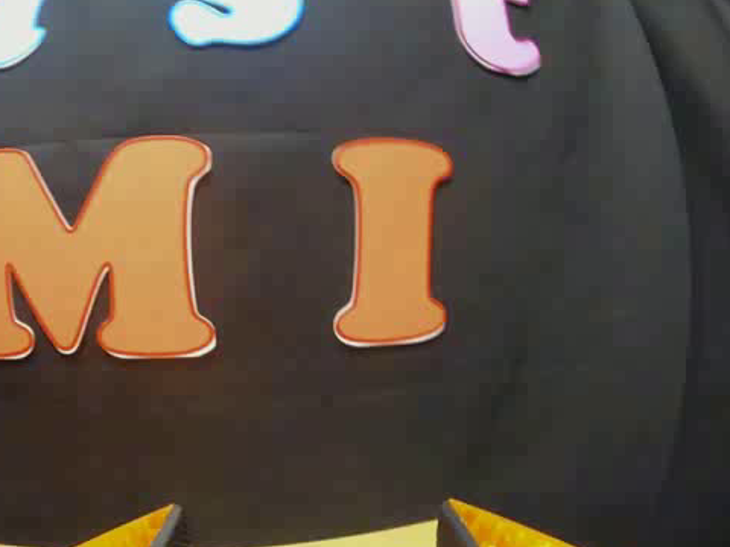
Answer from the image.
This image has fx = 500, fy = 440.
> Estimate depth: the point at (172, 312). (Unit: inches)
The distance between the lens and the point at (172, 312) is 23.2 inches.
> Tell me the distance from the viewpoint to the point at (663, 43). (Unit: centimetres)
The distance between the lens and the point at (663, 43) is 74.6 centimetres.
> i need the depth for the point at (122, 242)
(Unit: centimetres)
In this image, the depth of the point at (122, 242) is roughly 56.5 centimetres.
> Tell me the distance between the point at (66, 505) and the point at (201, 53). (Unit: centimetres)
The straight-line distance between the point at (66, 505) and the point at (201, 53) is 78.3 centimetres.
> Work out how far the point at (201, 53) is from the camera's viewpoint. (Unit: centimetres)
The point at (201, 53) is at a depth of 58.8 centimetres.
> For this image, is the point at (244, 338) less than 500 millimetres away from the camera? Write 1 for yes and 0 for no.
0
